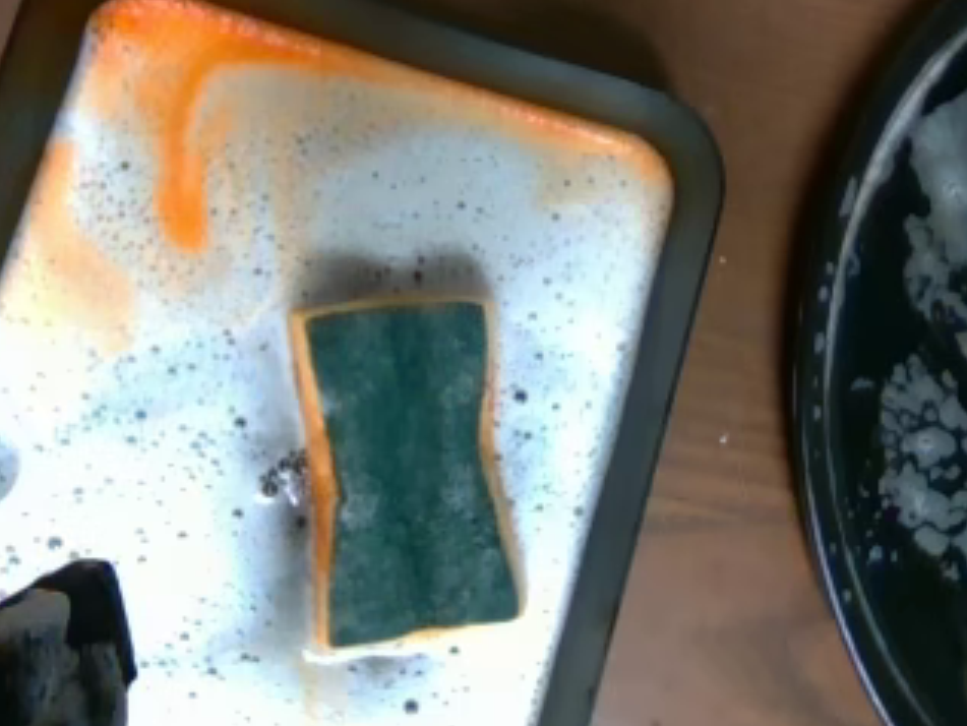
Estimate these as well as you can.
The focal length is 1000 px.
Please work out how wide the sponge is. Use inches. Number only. 1.8
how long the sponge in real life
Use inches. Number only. 3.4
